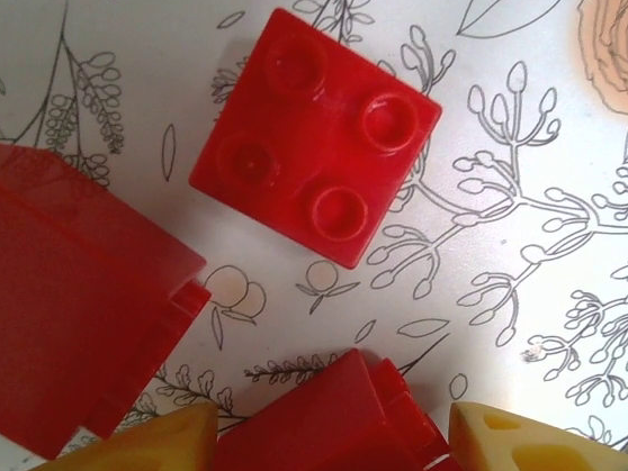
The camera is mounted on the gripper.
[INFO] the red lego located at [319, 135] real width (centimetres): 3.2
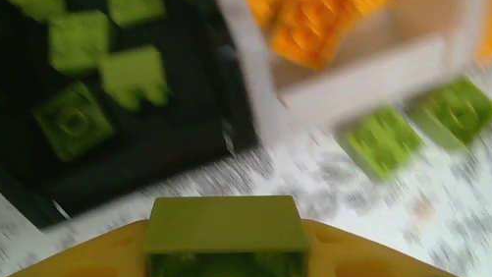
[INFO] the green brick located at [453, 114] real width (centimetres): 3.6
